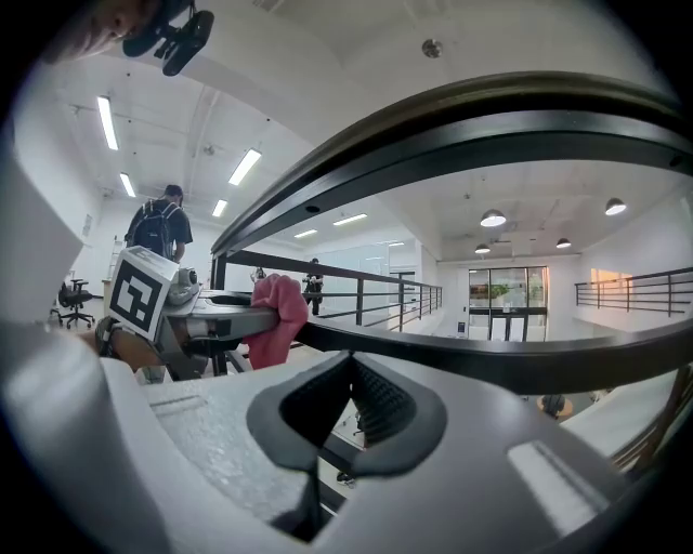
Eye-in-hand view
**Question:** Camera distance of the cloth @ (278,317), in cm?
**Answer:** 19.4 cm.

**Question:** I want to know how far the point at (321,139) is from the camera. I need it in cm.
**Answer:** 120.9 cm.

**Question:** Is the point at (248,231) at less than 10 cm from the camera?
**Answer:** No.

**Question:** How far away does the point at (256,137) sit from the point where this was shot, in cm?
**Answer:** 217.3 cm.

